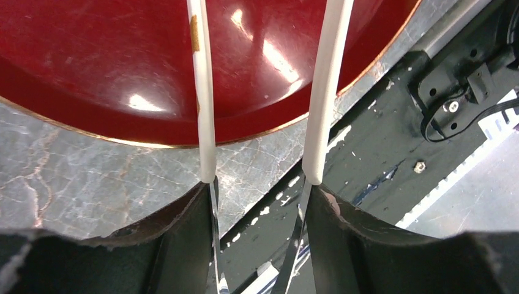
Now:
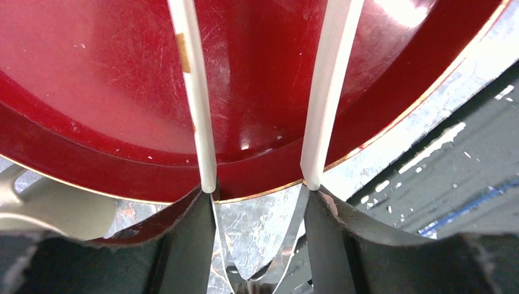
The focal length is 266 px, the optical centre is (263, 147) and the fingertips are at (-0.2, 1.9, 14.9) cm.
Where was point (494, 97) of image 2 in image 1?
[367, 108]
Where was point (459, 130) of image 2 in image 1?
[347, 131]
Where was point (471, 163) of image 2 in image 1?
[356, 162]
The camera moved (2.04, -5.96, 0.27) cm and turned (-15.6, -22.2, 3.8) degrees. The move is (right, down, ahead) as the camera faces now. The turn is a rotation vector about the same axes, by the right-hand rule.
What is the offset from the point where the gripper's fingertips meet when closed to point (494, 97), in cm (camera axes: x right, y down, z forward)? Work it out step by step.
Match in image 1: (367, 108)
Lens distortion: small
Without the rotation = (367, 108) rotated by (15.6, 22.2, -3.8) degrees = (531, -12)
Parallax in y = -12 − 97 = -109 px
Pixels from centre = -12 − 147 = -159 px
Depth = (focal length × move down − pixels from centre × move ahead) / parallax = (266 × (-5.96) − (-159) × 0.27) / (-109) = (-1585.36 − (-42.93)) / (-109) = -1542.43 / (-109) = 14.2 cm
Right of the camera ≈ 12.5 cm
Down from the camera ≈ -2.7 cm
From the fingertips = (right, down, depth) − fingertips = (12.5, -2.7, 14.2) − (-0.2, 1.9, 14.9) = (12.7, -4.6, -0.7) cm
Between the fingers? no
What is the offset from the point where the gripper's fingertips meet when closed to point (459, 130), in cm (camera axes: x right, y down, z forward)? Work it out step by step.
Match in image 1: (347, 131)
Lens distortion: small
Without the rotation = (347, 131) rotated by (15.6, 22.2, -3.8) degrees = (492, 28)
Parallax in y = 28 − 130 = -102 px
Pixels from centre = 28 − 147 = -119 px
Depth = (focal length × move down − pixels from centre × move ahead) / parallax = (266 × (-5.96) − (-119) × 0.27) / (-102) = (-1585.36 − (-32.13)) / (-102) = -1553.23 / (-102) = 15.2 cm
Right of the camera = (x − centre x) × depth / focal length = (459 − 263) × 15.2 / 266 = 11.2 cm
Down from the camera = (y − centre y) × depth / focal length = (130 − 147) × 15.2 / 266 = -1.0 cm
From the fingertips = (right, down, depth) − fingertips = (11.2, -1.0, 15.2) − (-0.2, 1.9, 14.9) = (11.4, -2.9, 0.3) cm
Between the fingers? no
